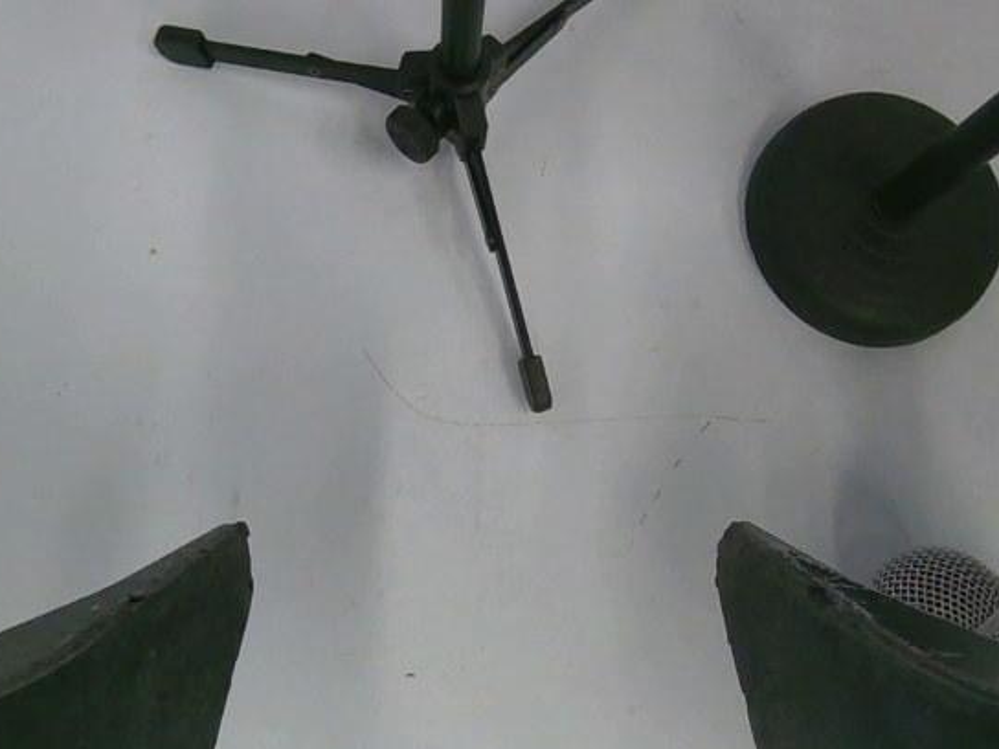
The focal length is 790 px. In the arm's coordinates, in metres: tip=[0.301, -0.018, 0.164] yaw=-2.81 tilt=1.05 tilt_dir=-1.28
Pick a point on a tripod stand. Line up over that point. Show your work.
Tripod stand: at (460, 83)
Where the gripper would land: (459, 565)
Error right in the image ≈ -0.002 m
Error up in the image ≈ 0.170 m
Image right, in the arm's axes = (cos(yaw), sin(yaw)) = (cos(-2.81), sin(-2.81)) = (-0.946, -0.326)
Image up, in the arm's axes = (-sin(yaw), cos(yaw)) = (0.326, -0.946)
Move = error right × image right + error up × image up = -0.002 × (-0.946, -0.326) + 0.170 × (0.326, -0.946) = (0.057, -0.160) m
Target = tip + move = (0.301, -0.018) + (0.057, -0.160) = (0.358, -0.178) m
Distance to move = √(0.057² + (-0.160)²) = 0.170 m
Lined up before moving (within 0.02 m)? 0.170 ≥ 0.02, so no
